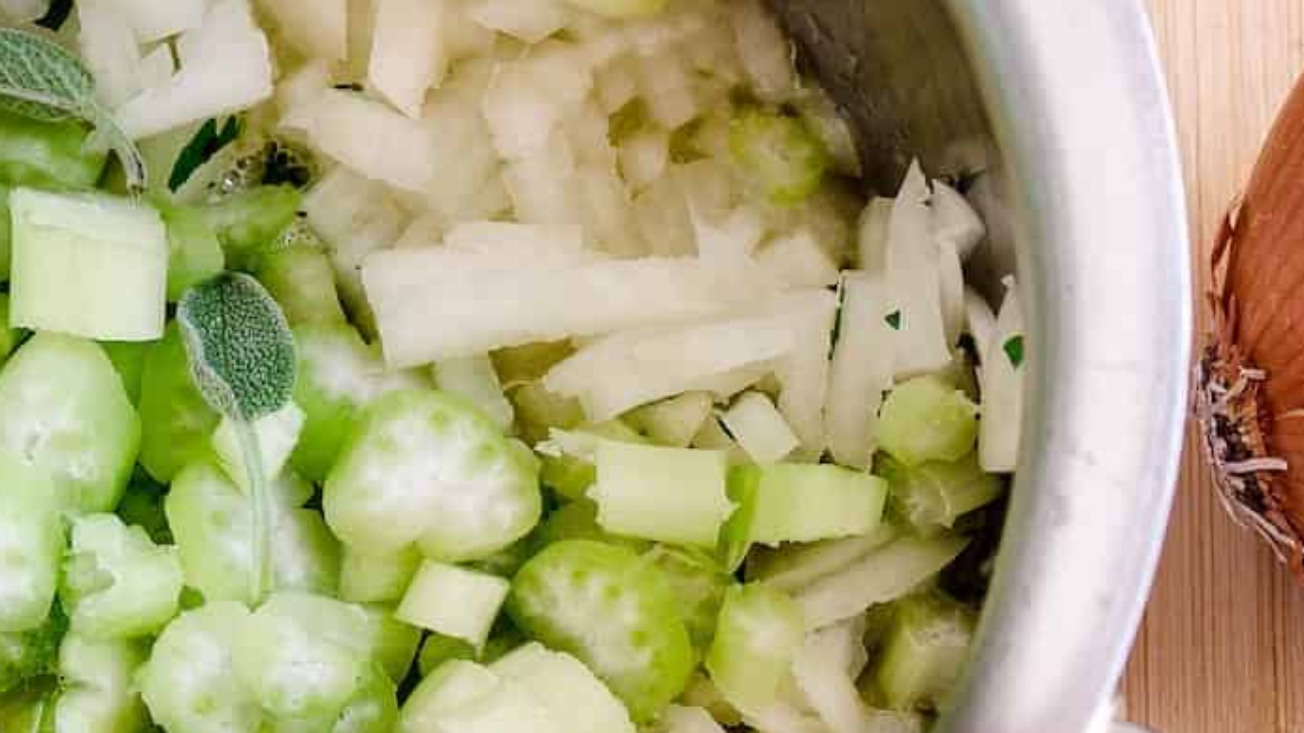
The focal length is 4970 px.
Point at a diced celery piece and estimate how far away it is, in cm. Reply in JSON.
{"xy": [270, 686], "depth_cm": 39.1}
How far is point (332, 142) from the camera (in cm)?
41.9
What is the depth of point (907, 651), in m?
0.401
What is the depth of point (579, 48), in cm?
42.3
